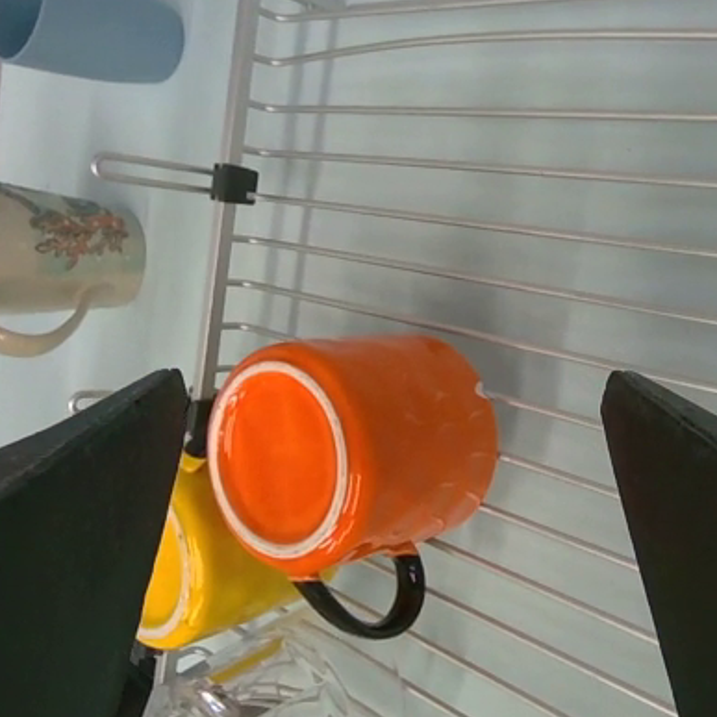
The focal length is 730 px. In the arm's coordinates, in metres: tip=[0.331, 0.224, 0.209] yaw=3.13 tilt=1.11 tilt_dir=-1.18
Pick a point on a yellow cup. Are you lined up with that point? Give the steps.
Yellow cup: pixel (184, 582)
Spot straight below the gripper: (678, 372)
Offset right in the picture ≈ -0.156 m
Offset up in the picture ≈ -0.083 m
Picture right, in the arm's axes = (cos(yaw), sin(yaw)) = (cos(3.13), sin(3.13)) = (-1.000, 0.012)
Picture up, in the arm's axes = (-sin(yaw), cos(yaw)) = (-0.012, -1.000)
Move = offset right * picture right + offset up * picture up = -0.156 * (-1.000, 0.012) + (-0.083) * (-0.012, -1.000) = (0.157, 0.081) m
Goal = tip + move = (0.331, 0.224) + (0.157, 0.081) = (0.488, 0.305) m
Distance to move = sqrt(0.157^2 + 0.081^2) = 0.177 m
Lined up (within 0.02 m)? 0.177 >= 0.02, so no
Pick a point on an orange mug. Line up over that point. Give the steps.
Orange mug: pixel (356, 447)
Spot straight below the gripper: (678, 372)
Offset right in the picture ≈ -0.066 m
Offset up in the picture ≈ -0.024 m
Picture right, in the arm's axes = (cos(yaw), sin(yaw)) = (cos(3.13), sin(3.13)) = (-1.000, 0.012)
Picture up, in the arm's axes = (-sin(yaw), cos(yaw)) = (-0.012, -1.000)
Move = offset right * picture right + offset up * picture up = -0.066 * (-1.000, 0.012) + (-0.024) * (-0.012, -1.000) = (0.066, 0.023) m
Goal = tip + move = (0.331, 0.224) + (0.066, 0.023) = (0.397, 0.247) m
Distance to move = sqrt(0.066^2 + 0.023^2) = 0.070 m
Lined up before moving (within 0.02 m)? 0.070 >= 0.02, so no
